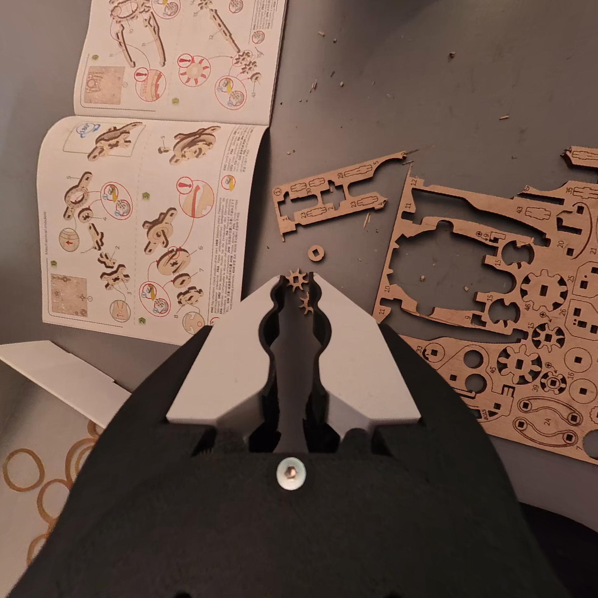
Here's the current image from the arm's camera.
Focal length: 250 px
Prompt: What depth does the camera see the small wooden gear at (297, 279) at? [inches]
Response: approx. 6.2 in

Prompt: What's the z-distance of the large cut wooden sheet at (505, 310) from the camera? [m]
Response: approx. 0.142 m

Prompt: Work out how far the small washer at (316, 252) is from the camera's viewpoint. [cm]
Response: approx. 15.6 cm

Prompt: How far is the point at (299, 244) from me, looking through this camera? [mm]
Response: approx. 157 mm

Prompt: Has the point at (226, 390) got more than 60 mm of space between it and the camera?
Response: yes

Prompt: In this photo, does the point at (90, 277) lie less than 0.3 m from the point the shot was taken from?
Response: yes

